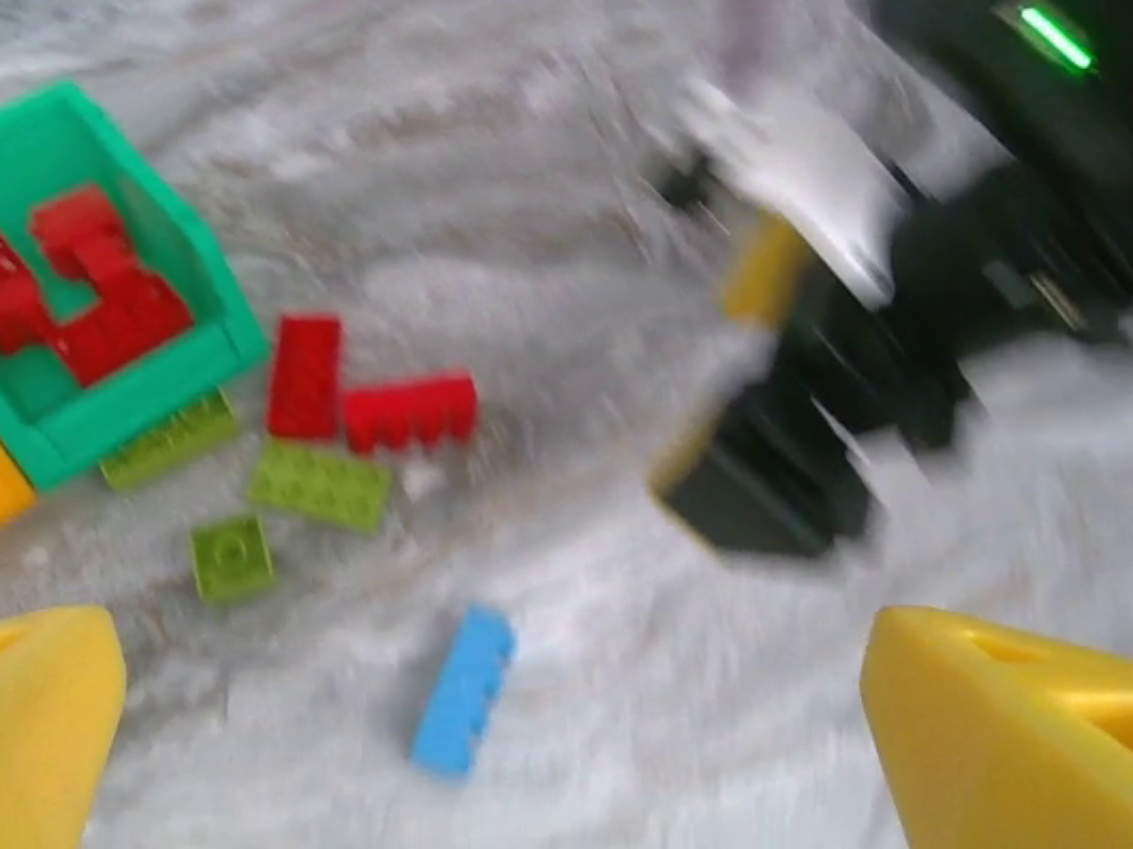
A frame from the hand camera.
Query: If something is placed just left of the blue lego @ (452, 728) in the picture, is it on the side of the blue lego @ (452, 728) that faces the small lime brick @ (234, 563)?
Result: Yes
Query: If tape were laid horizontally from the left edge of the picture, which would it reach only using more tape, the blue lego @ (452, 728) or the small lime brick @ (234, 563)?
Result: The blue lego
